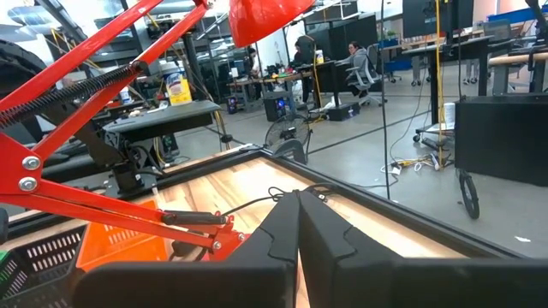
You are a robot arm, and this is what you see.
**Question:** What is the depth value of the surface at <28, 43>?
**Answer:** about 4.81 metres

**Question:** checking depth order, the surface at <195, 190> or the surface at <368, 89> nearer the camera?
**Answer:** the surface at <195, 190>

**Question:** Which has the larger depth value, the surface at <519, 189> or the surface at <231, 74>?
**Answer:** the surface at <231, 74>

**Question:** What's the range from the camera to the surface at <55, 48>?
**Answer:** about 4.89 metres

**Question:** What is the distance between the camera and the surface at <291, 39>?
**Answer:** about 5.29 metres

